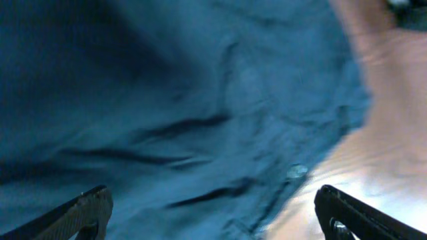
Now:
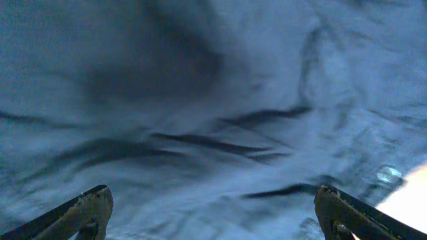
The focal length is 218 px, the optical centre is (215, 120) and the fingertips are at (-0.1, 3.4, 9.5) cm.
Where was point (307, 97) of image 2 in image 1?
[227, 107]
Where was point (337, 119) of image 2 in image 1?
[254, 125]
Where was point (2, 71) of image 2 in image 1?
out of view
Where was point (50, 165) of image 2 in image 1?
out of view
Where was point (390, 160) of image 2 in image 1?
[299, 159]
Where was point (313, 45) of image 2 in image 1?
[229, 59]
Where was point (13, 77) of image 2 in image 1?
out of view
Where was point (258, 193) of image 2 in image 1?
[183, 200]
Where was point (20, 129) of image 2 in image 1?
out of view
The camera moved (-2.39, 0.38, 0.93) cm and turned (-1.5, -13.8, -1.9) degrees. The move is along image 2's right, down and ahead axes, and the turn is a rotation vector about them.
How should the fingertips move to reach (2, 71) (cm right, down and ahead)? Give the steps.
Match in image 1: out of view, so can't triangulate
Estimated depth ≈ 15.7 cm
Right of the camera ≈ -15.6 cm
Down from the camera ≈ -3.6 cm
Offset = (right, down, depth) − fingertips = (-15.6, -3.6, 15.7) − (-0.1, 3.4, 9.5) = (-15.5, -7.0, 6.2) cm
Between the fingers? no
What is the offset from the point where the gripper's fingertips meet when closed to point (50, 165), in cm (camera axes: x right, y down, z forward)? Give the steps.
Match in image 1: out of view, so can't triangulate
Estimated depth ≈ 16.3 cm
Right of the camera ≈ -12.6 cm
Down from the camera ≈ 3.4 cm
Offset = (right, down, depth) − fingertips = (-12.6, 3.4, 16.3) − (-0.1, 3.4, 9.5) = (-12.5, 0.0, 6.8) cm
Between the fingers? no
